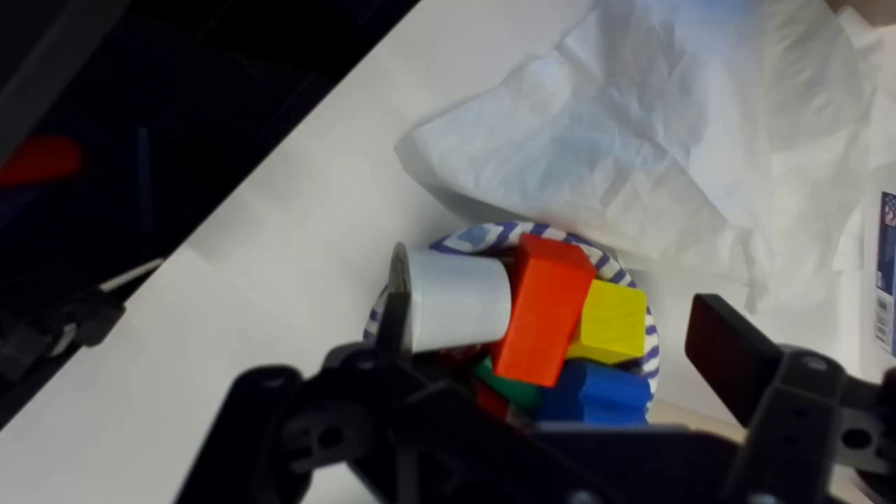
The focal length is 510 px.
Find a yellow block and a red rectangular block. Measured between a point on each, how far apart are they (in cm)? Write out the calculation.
Yellow block: pixel (612, 318), depth ≈ 22.4 cm
Red rectangular block: pixel (545, 311), depth ≈ 21.2 cm
Difference in the image plane ≈ 3.2 cm
Depth difference = 22.4 − 21.2 = 1.2 cm
Distance = √(difference in the image plane² + depth difference²) = √(3.2² + 1.2²) = 3.4 cm
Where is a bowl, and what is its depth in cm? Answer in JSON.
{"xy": [483, 239], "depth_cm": 22.4}
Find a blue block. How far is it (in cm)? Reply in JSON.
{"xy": [609, 395], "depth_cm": 22.3}
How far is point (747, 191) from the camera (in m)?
0.227
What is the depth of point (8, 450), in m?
0.311
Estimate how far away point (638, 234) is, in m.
0.241
